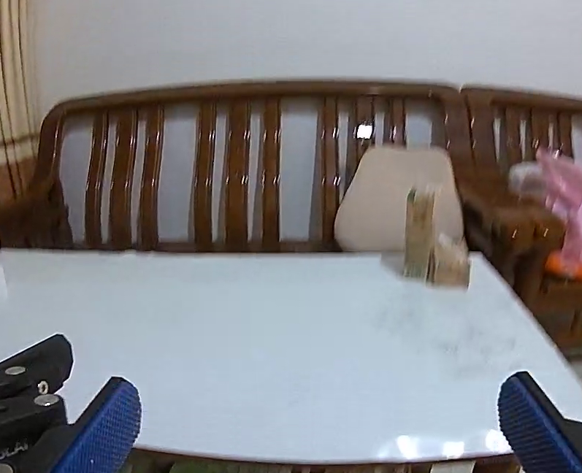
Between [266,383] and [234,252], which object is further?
[234,252]

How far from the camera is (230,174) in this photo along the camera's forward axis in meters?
1.61

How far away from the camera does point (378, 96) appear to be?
1.58 metres

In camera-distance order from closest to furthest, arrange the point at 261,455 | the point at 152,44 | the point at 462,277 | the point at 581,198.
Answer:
the point at 261,455, the point at 462,277, the point at 581,198, the point at 152,44

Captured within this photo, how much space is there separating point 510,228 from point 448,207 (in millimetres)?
362

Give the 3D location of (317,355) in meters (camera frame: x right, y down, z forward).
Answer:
(0.028, 0.131, 0.483)

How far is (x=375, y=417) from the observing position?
37.6cm

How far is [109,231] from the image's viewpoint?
1680mm

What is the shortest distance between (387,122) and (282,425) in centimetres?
140.1

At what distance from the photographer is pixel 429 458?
1.079ft

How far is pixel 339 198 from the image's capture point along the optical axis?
158.8 centimetres

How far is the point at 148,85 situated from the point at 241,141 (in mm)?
462

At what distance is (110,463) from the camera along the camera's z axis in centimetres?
9.3

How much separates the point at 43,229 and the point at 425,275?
1.53m

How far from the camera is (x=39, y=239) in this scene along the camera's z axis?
160.1 centimetres

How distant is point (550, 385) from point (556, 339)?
36.86 inches

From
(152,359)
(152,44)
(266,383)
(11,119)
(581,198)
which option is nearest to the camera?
(266,383)

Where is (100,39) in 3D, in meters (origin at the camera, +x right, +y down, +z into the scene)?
(-0.791, -0.808, 1.606)

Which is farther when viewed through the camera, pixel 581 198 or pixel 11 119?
pixel 11 119

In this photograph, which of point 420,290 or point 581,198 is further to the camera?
point 581,198

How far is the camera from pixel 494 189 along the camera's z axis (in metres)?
1.29

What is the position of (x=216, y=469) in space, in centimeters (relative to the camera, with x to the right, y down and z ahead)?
(-12.8, 37.9, 65.9)

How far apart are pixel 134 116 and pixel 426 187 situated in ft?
3.72
